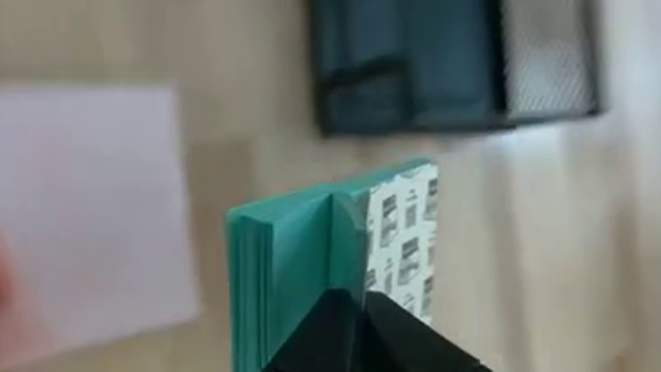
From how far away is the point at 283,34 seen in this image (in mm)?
216

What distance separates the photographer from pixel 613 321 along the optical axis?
32.2 cm

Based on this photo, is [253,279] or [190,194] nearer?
[253,279]

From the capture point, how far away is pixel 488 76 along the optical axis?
10.67 inches

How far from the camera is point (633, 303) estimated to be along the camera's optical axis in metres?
0.333

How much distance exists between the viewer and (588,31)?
316 mm

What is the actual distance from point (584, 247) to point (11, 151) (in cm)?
27.1

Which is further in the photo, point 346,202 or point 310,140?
point 310,140

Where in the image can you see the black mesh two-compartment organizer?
(448, 13)

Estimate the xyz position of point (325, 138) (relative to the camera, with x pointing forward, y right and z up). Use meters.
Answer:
(0.224, -0.002, 0.018)

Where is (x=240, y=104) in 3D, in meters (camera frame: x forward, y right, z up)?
(0.206, -0.032, 0.028)

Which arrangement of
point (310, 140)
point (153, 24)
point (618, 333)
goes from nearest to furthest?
1. point (153, 24)
2. point (310, 140)
3. point (618, 333)

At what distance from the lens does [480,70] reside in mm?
268

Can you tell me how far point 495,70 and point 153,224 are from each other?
0.172 metres

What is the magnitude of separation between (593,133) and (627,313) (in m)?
0.105

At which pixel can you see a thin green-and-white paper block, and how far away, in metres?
(343,262), 0.109 metres

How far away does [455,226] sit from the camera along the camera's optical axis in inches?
10.21

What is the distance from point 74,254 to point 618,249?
0.283m

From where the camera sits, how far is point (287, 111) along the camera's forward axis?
215mm
